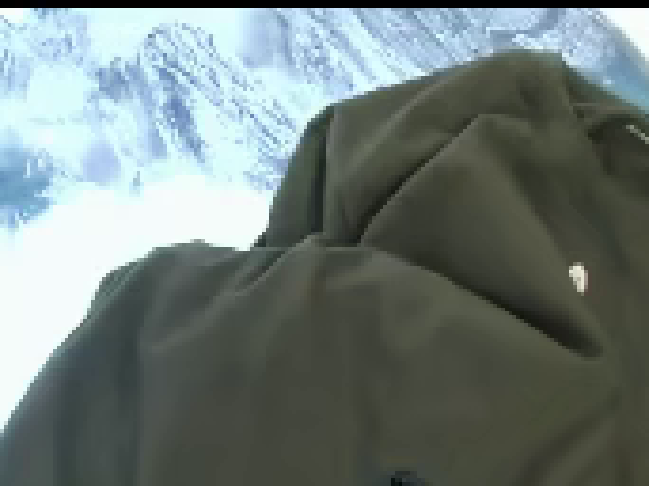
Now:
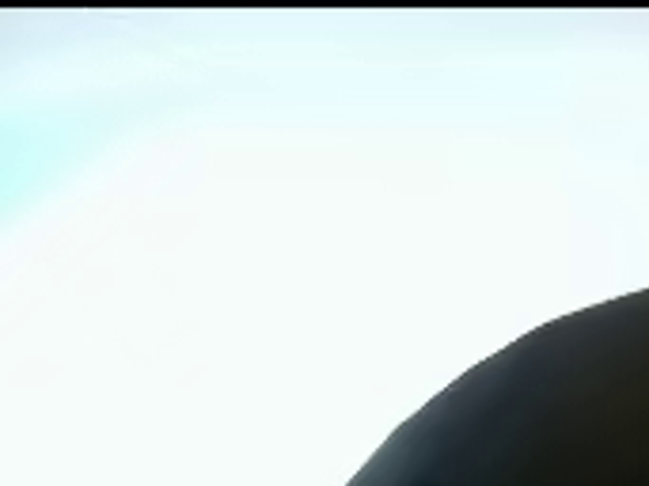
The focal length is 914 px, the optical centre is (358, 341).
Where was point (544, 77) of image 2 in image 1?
[50, 148]
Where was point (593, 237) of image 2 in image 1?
[97, 237]
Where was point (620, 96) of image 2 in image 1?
[102, 145]
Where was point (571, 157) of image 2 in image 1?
[76, 193]
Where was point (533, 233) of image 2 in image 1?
[57, 247]
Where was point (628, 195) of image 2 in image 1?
[117, 205]
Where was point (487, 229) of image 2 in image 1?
[26, 253]
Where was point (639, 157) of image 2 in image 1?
[121, 179]
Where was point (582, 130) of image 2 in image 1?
[81, 174]
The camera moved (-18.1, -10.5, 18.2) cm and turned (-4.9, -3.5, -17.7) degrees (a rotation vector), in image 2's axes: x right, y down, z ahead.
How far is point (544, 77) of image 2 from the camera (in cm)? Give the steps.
In image 1: (50, 148)
Lens distortion: small
Corrected for the turn = (50, 148) rotated by (4.9, 3.5, 17.7) degrees = (188, -8)
Shift in x = 188 - 544 = -356 px
Pixels from centre = 188 - 358 = -170 px
Depth = (focal length * move right - pixels from centre * move ahead) / shift = (914 * (-18.1) - (-170) * 18.2) / (-356) = (-16543.4 - (-3094)) / (-356) = -13449.4 / (-356) = 37.8 cm
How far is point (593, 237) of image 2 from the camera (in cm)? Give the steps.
In image 1: (97, 237)
Lens distortion: small
Corrected for the turn = (97, 237) rotated by (4.9, 3.5, 17.7) degrees = (208, 94)
Shift in x = 208 - 593 = -385 px
Pixels from centre = 208 - 358 = -150 px
Depth = (focal length * move right - pixels from centre * move ahead) / shift = (914 * (-18.1) - (-150) * 18.2) / (-385) = (-16543.4 - (-2730)) / (-385) = -13813.4 / (-385) = 35.9 cm
